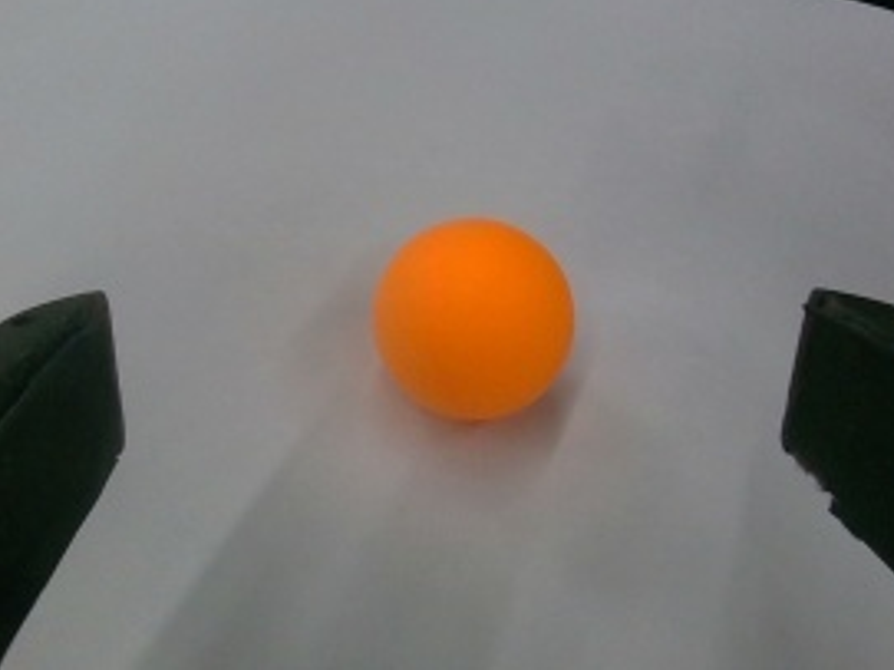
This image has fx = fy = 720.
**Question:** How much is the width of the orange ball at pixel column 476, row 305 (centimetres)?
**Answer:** 3.7 centimeters

